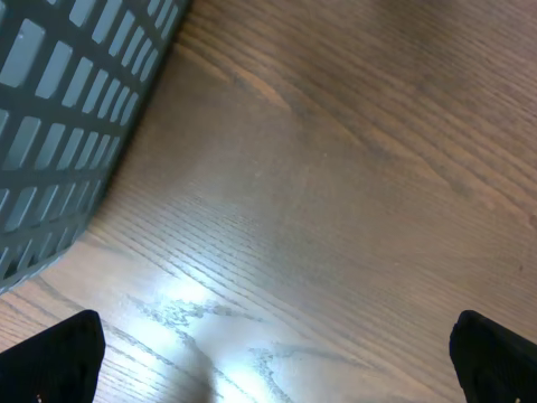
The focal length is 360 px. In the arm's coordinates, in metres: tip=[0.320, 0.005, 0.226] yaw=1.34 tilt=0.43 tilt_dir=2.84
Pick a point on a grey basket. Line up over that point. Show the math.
Grey basket: at (35, 67)
Where the gripper would land: (265, 231)
Offset right in the picture ≈ -0.097 m
Offset up in the picture ≈ 0.087 m
Picture right, in the arm's axes = (cos(yaw), sin(yaw)) = (cos(1.34), sin(1.34)) = (0.229, 0.973)
Picture up, in the arm's axes = (-sin(yaw), cos(yaw)) = (-0.973, 0.229)
Move = offset right × picture right + offset up × picture up = -0.097 × (0.229, 0.973) + 0.087 × (-0.973, 0.229) = (-0.107, -0.074) m
New position = tip + move = (0.320, 0.005) + (-0.107, -0.074) = (0.213, -0.069) m
Distance to move = √((-0.107)² + (-0.074)²) = 0.130 m
Lined up before moving (within 0.02 m)? 0.130 ≥ 0.02, so no
